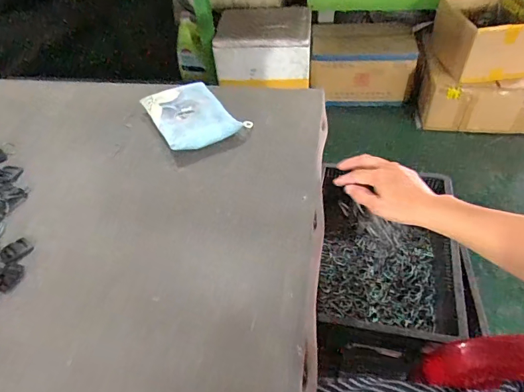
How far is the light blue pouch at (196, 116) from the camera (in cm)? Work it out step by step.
Edge pixels: (140, 100), (253, 125)
Physical span ≈ 19.4 cm
Apparent span = √((253 − 140)² + (125 − 100)²) = 116 px
Focal length ≈ 400 px
Distance from the camera = focal length × physical span / apparent span = 400 × 19.4 / 116 = 66.9 cm
